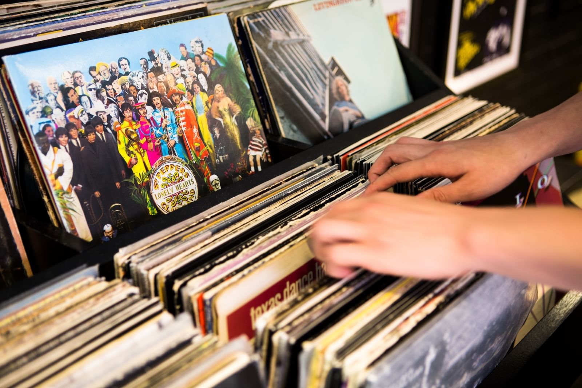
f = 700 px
Prompt: How far is the beatles album cover at (138, 122) from where the picture was taken?
Response: around 92.6 cm

Prompt: At what distance from the camera does point (142, 98) appear?
Response: around 93.3 cm

Prompt: What's the distance from my viewpoint to point (126, 107)?
Response: around 91.7 cm

Prompt: Say how far the beatles album cover at (138, 122) is from point (106, 193).
Response: around 10.5 cm

Prompt: Depth reading at point (362, 249)?
Response: around 71.9 cm

Prompt: Point (362, 249) from point (126, 107), distance?
Response: around 39.1 cm

Prompt: Distance of point (106, 193) from the lens?
Response: around 89.7 cm

